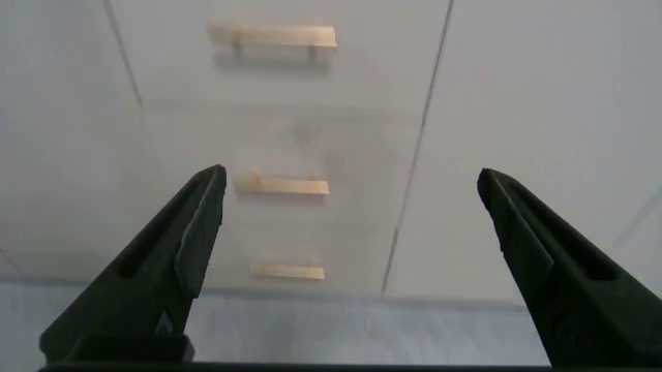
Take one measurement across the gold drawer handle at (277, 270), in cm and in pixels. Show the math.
Actual size ≈ 15.8 cm
Endpoints: (249, 269), (324, 273)
Size in pixels = √((324 - 249)² + (273 - 269)²) = 75 px
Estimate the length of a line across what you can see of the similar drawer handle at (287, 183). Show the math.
Actual size ≈ 15.7 cm
Endpoints: (234, 181), (328, 186)
Size in pixels = √((328 - 234)² + (186 - 181)²) = 94 px
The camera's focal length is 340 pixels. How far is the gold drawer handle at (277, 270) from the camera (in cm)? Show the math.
Distance = focal length × actual size / size in pixels = 340 × 15.8 / 75 = 71.6 cm
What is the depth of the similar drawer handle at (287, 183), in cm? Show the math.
Distance = focal length × actual size / size in pixels = 340 × 15.7 / 94 = 56.8 cm
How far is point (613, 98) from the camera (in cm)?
46.1
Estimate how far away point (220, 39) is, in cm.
42.1
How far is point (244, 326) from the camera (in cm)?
78.4
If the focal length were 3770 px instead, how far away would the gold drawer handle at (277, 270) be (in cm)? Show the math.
Distance = focal length × actual size / size in pixels = 3770 × 15.8 / 75 = 794.2 cm
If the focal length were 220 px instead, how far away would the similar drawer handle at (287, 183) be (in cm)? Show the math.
Distance = focal length × actual size / size in pixels = 220 × 15.7 / 94 = 36.7 cm
